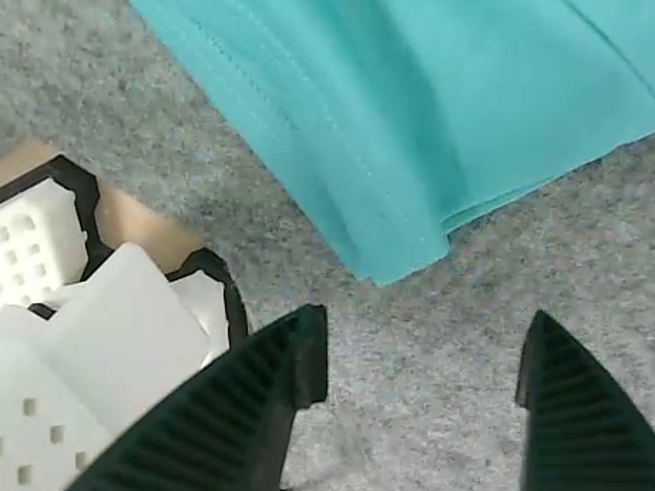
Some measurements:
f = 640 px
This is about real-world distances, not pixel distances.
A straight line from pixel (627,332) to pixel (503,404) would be 4.9 centimetres long.
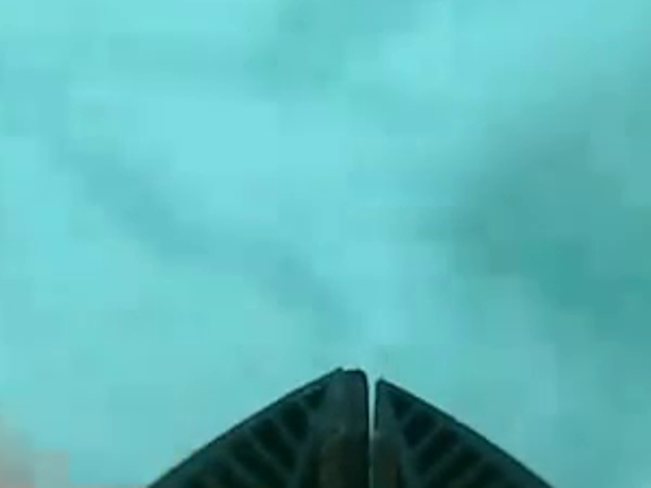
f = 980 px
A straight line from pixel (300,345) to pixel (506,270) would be 3.6 centimetres long.
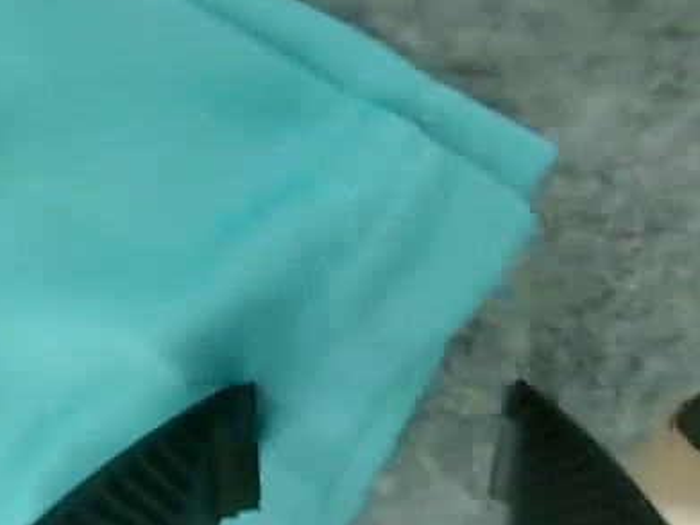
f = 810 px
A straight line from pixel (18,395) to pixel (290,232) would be 4.7 centimetres long.
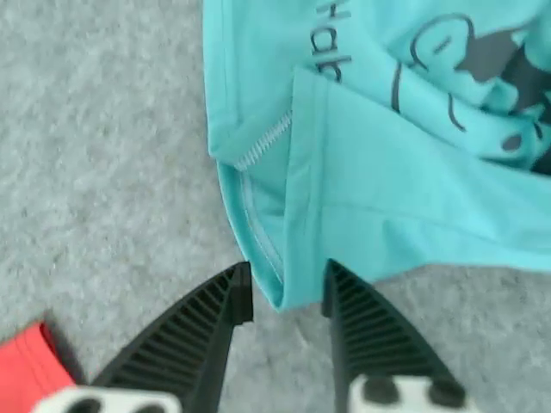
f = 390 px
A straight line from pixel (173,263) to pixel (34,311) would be 9.1 centimetres long.
